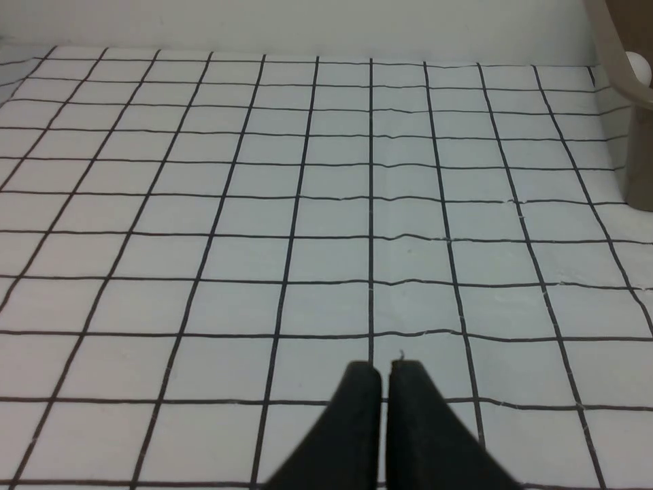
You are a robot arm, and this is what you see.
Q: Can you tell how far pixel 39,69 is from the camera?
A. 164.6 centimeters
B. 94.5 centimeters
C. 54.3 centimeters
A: C.
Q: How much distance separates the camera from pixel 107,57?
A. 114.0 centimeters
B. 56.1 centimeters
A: B.
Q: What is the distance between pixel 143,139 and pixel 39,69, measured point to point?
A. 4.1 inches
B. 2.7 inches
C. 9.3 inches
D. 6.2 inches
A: D.
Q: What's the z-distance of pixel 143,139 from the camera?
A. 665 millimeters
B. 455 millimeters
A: B.
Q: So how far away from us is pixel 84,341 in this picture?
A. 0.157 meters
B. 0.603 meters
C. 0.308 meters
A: C.
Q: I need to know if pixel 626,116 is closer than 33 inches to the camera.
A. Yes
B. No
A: A.
